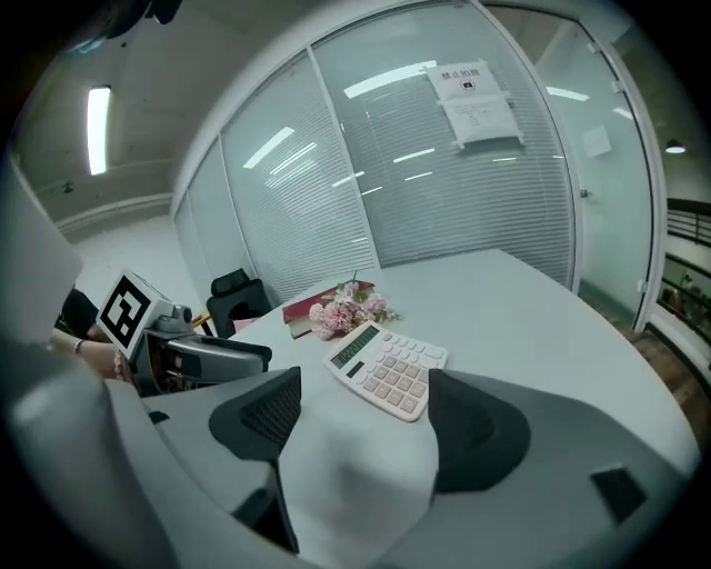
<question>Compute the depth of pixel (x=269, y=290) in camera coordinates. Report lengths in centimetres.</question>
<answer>approximately 141.8 cm</answer>
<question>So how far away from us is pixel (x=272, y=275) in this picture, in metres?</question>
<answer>approximately 1.328 m</answer>
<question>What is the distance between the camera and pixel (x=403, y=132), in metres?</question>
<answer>approximately 0.653 m</answer>
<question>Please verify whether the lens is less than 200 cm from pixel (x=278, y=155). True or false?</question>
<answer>true</answer>
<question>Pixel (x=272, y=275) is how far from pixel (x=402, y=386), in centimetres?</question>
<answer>approximately 140.2 cm</answer>
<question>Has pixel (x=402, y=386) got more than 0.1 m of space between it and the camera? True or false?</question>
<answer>true</answer>
